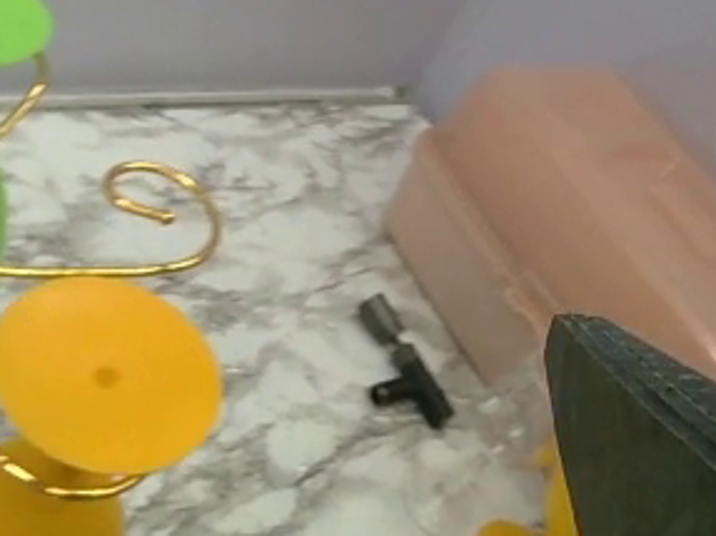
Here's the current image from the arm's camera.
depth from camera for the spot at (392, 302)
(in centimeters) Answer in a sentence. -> The spot at (392, 302) is at a depth of 93.0 cm.
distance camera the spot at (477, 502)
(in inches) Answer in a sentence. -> In camera coordinates, the spot at (477, 502) has a depth of 32.3 in.
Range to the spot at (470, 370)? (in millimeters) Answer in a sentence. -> The camera sees the spot at (470, 370) at a depth of 916 mm.
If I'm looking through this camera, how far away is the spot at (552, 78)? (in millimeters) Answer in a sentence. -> The camera sees the spot at (552, 78) at a depth of 894 mm.
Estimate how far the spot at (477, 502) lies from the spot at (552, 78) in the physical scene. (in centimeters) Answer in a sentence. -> The distance separating the spot at (552, 78) and the spot at (477, 502) is roughly 38.1 cm.
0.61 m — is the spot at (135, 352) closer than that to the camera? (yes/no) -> Yes.
